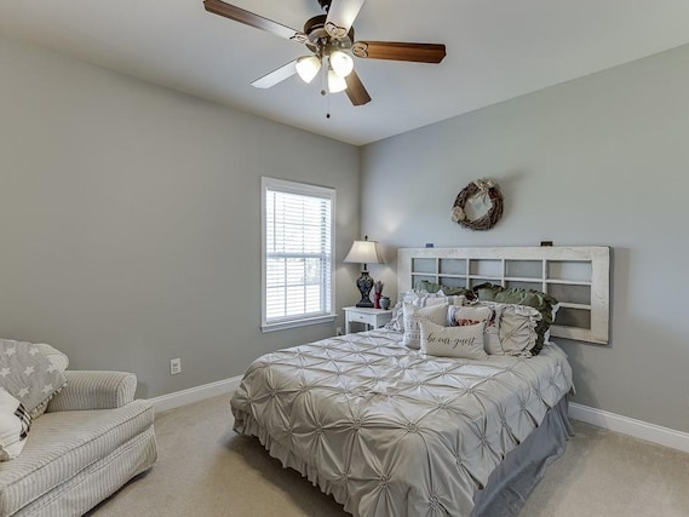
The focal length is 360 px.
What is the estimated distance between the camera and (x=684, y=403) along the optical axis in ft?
7.87

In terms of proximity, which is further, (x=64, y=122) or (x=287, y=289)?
(x=287, y=289)

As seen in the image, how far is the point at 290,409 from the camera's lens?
2035 millimetres

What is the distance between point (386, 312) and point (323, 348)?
1363 mm

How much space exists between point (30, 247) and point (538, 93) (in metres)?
4.02

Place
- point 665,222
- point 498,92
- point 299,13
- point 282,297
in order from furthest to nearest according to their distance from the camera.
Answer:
point 282,297 → point 498,92 → point 665,222 → point 299,13

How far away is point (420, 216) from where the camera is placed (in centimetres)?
395

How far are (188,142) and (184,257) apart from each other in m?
1.00

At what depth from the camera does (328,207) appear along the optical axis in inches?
169

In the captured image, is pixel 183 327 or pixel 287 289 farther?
pixel 287 289

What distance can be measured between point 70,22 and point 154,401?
272cm

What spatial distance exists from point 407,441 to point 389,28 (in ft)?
7.47

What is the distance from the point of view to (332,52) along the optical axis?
1938 millimetres

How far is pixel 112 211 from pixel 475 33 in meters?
2.85

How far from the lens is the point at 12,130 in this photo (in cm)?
240

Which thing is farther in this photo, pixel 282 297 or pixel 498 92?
pixel 282 297

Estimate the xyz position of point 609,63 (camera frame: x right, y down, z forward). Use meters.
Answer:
(1.93, -1.42, 2.59)

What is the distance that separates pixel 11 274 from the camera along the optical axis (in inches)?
94.4

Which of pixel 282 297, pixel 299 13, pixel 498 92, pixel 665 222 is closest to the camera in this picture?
pixel 299 13

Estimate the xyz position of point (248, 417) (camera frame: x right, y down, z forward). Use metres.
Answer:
(-0.64, 1.06, 2.43)

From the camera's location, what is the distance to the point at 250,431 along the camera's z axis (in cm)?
245

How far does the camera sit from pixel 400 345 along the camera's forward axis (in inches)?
107

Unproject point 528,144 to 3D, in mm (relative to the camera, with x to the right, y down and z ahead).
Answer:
(1607, -992, 3115)
